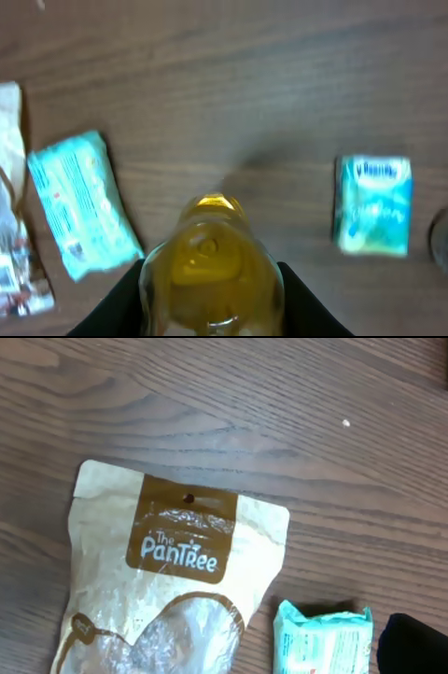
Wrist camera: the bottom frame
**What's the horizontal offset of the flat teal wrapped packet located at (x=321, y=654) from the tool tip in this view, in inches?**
4.5 inches to the right

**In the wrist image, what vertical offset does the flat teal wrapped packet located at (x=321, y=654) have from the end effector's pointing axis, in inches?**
6.3 inches down

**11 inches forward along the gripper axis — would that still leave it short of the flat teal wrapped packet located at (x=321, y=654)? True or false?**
False

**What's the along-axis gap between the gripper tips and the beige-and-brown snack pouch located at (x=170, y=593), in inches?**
5.5 inches

